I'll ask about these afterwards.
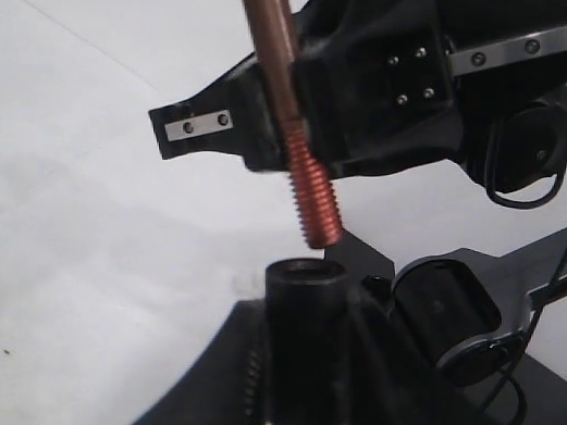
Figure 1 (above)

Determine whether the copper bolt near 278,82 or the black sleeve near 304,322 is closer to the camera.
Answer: the black sleeve
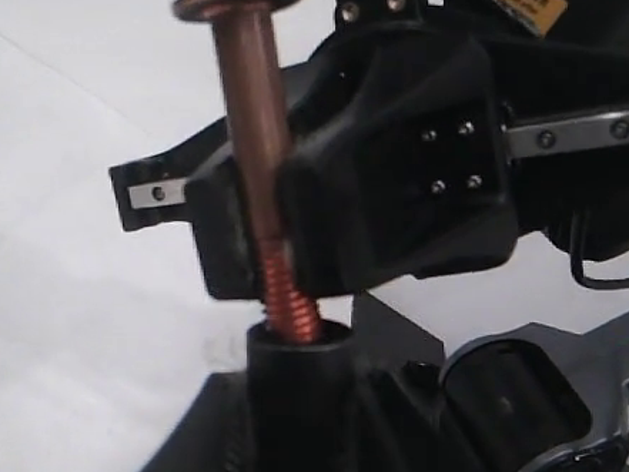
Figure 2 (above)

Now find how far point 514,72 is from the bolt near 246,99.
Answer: about 82 millimetres
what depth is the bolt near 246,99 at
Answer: about 102 millimetres
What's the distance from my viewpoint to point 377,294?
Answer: about 747 millimetres
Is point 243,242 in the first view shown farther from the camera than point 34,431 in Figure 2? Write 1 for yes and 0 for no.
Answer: 1
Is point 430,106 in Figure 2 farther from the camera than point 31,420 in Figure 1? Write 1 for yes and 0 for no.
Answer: 0
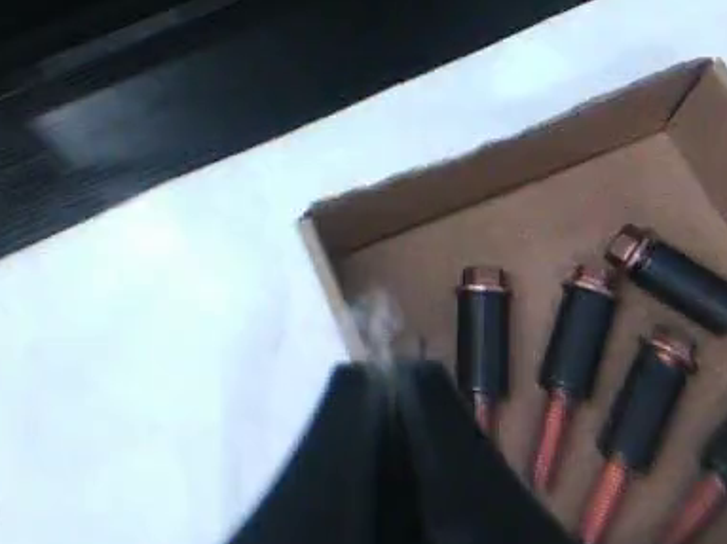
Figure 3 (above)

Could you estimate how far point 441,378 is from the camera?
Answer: about 110 millimetres
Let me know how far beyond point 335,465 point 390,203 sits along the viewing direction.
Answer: about 236 millimetres
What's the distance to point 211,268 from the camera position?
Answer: about 354 millimetres
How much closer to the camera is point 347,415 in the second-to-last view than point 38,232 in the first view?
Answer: 323 millimetres
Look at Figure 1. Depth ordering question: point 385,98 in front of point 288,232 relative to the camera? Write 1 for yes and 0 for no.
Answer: 1
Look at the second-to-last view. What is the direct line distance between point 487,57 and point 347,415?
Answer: about 85 millimetres
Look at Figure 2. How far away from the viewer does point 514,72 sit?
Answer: about 161 millimetres
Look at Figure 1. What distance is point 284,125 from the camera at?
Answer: about 152 millimetres
